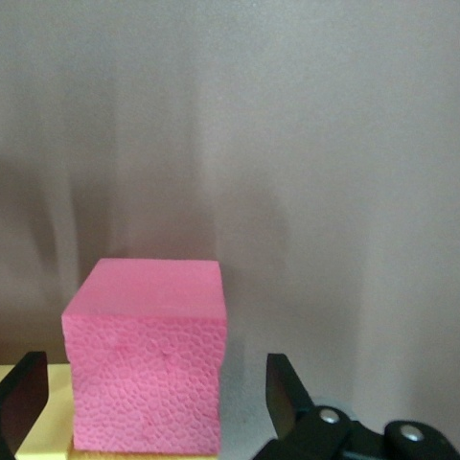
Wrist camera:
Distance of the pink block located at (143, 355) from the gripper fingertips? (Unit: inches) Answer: 1.5 in
